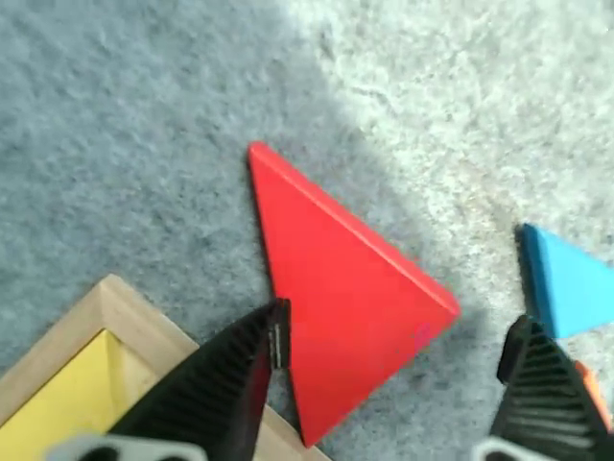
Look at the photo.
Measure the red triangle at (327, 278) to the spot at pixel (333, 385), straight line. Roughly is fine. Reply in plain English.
Taking depth into account, the red triangle at (327, 278) and the spot at pixel (333, 385) are 3 centimeters apart.
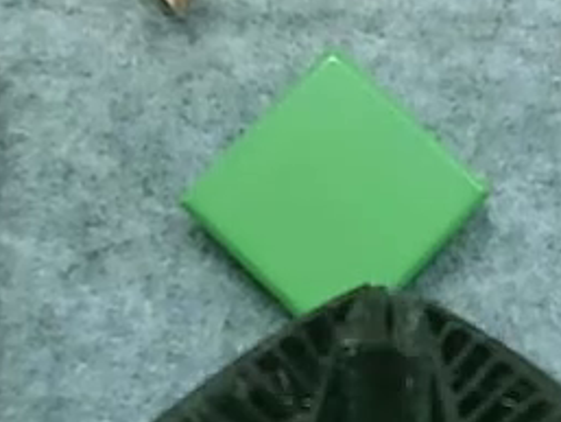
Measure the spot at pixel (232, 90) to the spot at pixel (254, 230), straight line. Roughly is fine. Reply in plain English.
Taking depth into account, the spot at pixel (232, 90) and the spot at pixel (254, 230) are 3 centimeters apart.
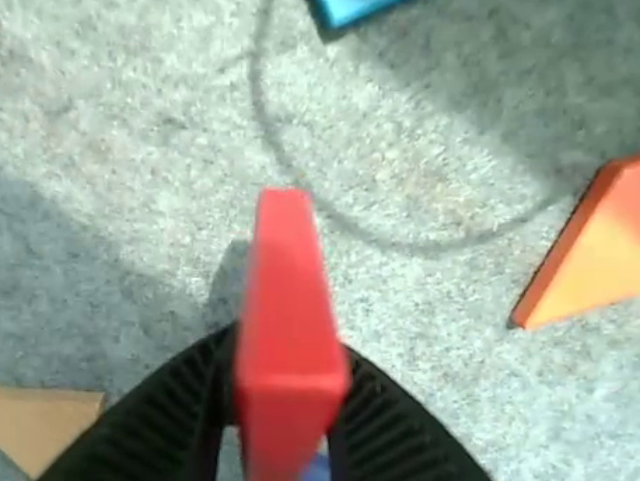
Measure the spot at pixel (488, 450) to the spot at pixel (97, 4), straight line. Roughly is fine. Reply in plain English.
Taking depth into account, the spot at pixel (488, 450) and the spot at pixel (97, 4) are 16 centimeters apart.
